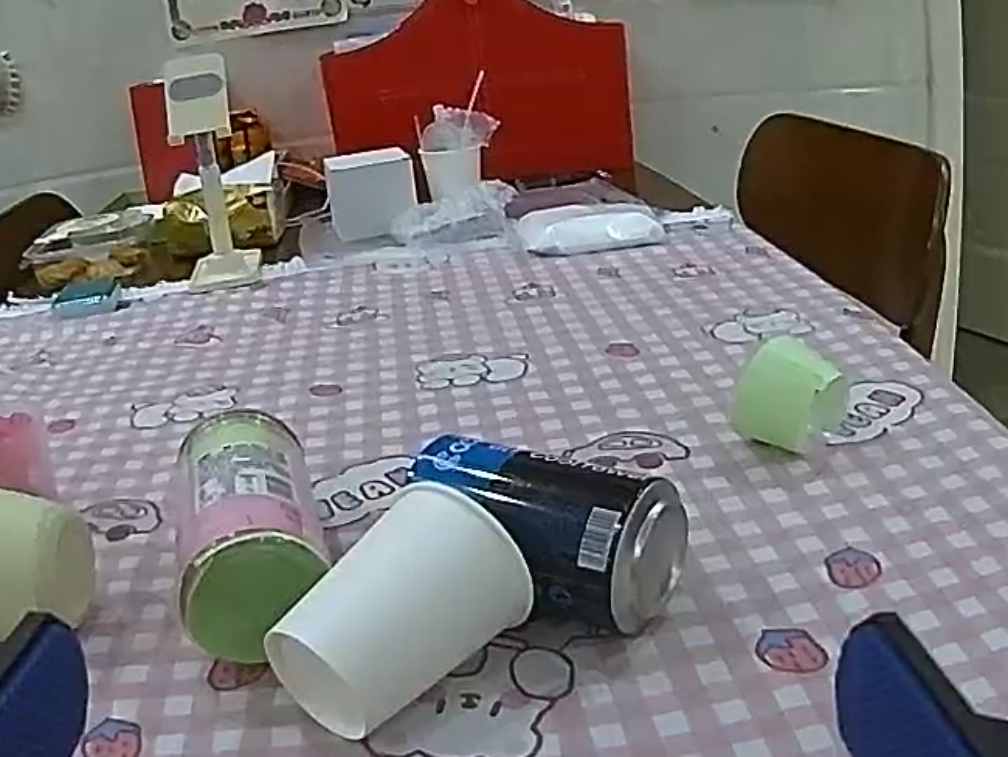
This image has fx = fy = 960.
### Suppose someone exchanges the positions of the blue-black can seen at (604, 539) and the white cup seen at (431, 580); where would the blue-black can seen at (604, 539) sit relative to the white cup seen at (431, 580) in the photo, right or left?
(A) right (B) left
B

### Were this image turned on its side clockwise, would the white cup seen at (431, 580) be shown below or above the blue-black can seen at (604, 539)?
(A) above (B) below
A

